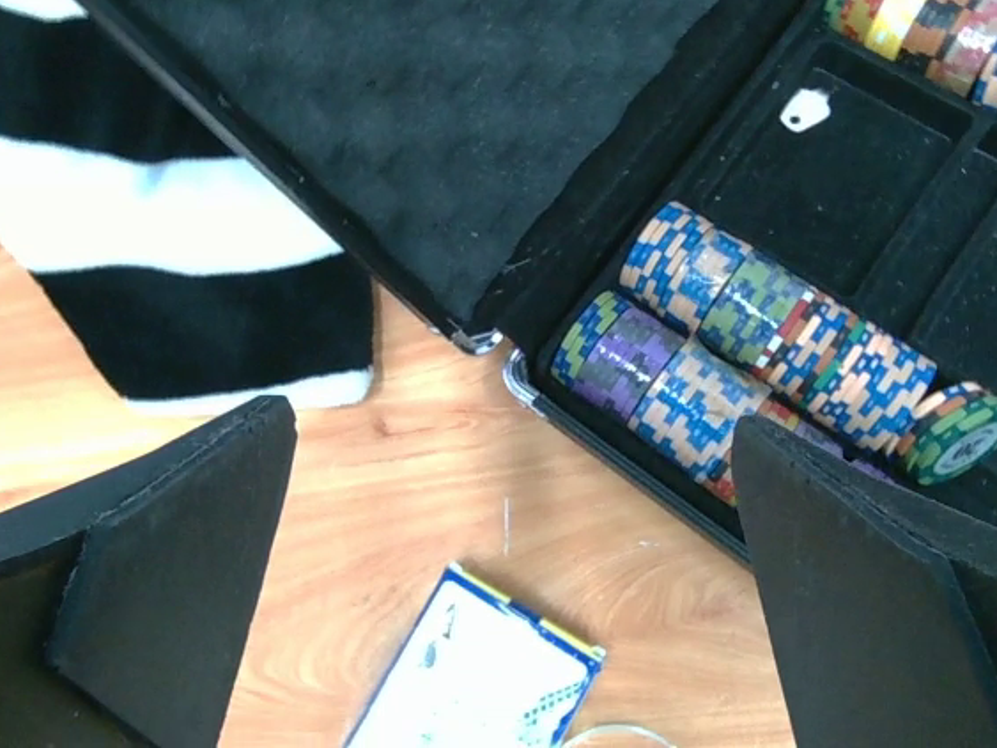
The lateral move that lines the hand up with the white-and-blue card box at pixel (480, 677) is 11 mm to the left.
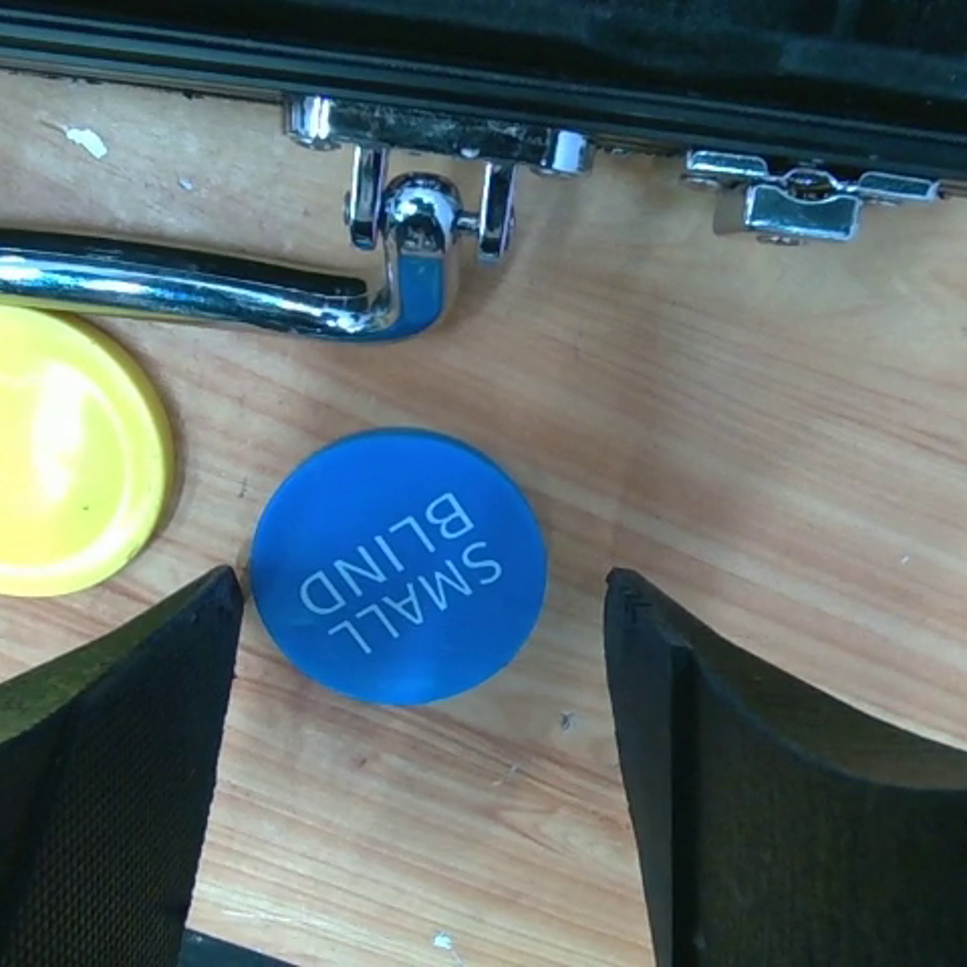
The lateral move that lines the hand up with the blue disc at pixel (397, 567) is 4 mm to the left.
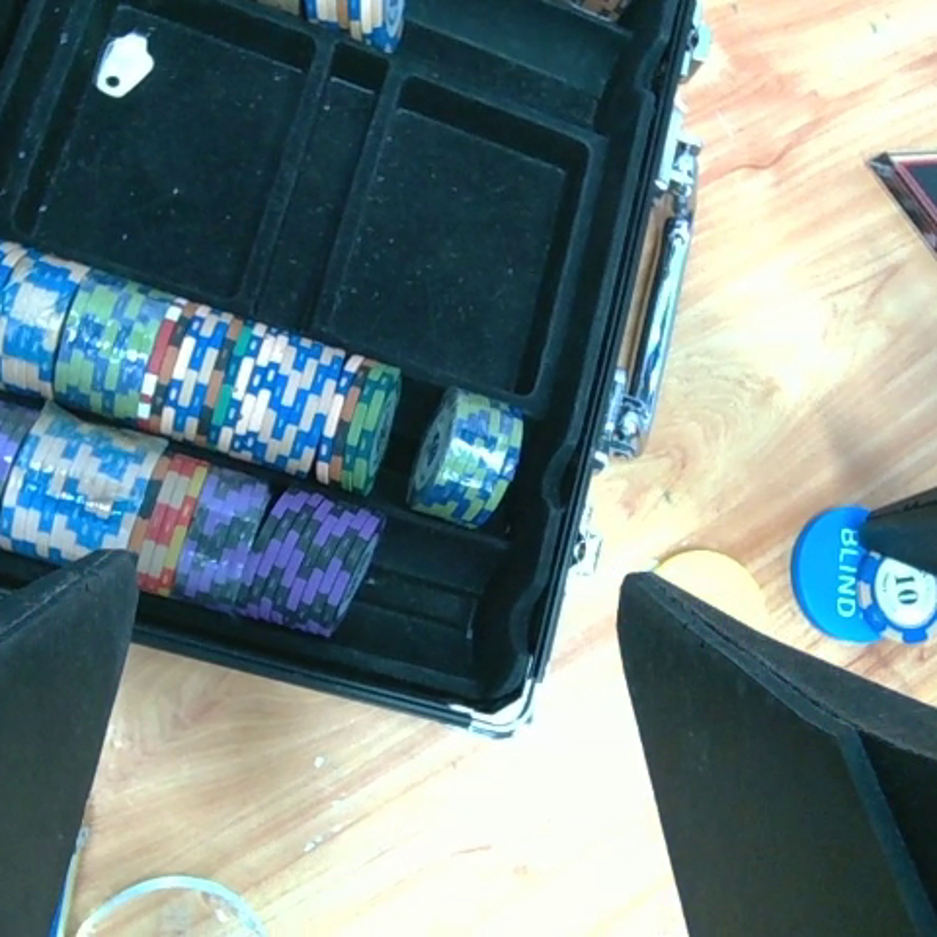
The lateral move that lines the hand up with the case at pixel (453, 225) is 24 mm to the right.
